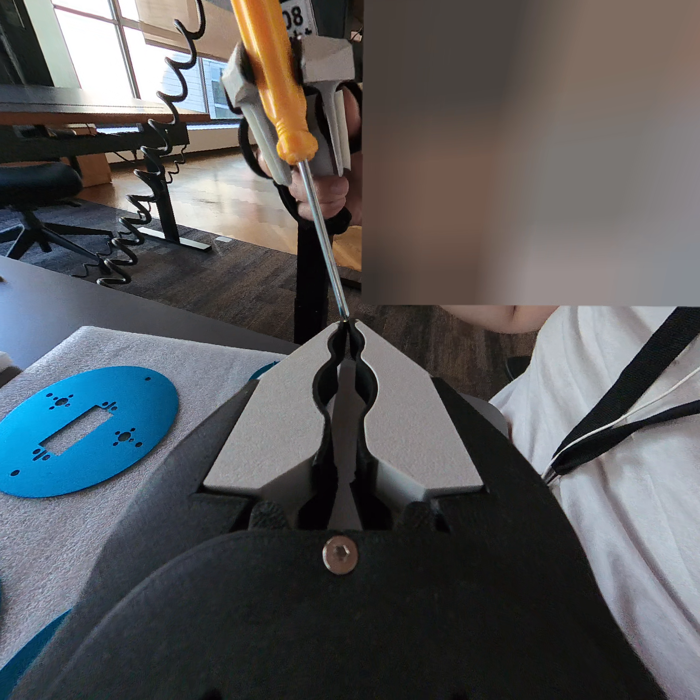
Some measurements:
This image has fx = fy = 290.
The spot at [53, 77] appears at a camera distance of 2391 millimeters.
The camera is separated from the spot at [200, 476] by 67 millimeters.
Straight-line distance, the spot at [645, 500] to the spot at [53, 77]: 4112 millimeters.
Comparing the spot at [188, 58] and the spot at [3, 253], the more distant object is the spot at [188, 58].
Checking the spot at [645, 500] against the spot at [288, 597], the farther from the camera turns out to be the spot at [645, 500].
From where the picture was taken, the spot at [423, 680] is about 38 millimeters away.
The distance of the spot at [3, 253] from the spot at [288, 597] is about 2507 millimeters.
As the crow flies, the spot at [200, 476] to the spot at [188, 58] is 5623 millimeters.
